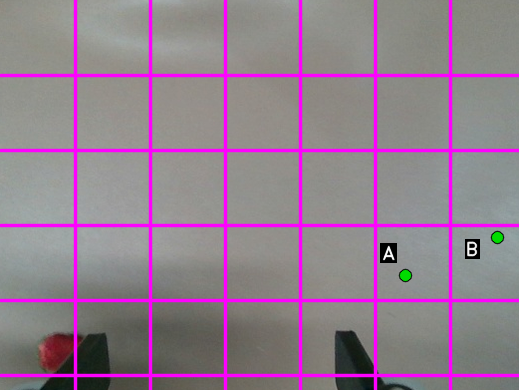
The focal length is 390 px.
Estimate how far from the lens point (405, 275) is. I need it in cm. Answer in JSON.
{"value_cm": 30.0}
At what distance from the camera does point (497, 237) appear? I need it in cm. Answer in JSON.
{"value_cm": 29.5}
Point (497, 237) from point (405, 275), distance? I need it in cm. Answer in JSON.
{"value_cm": 7.4}
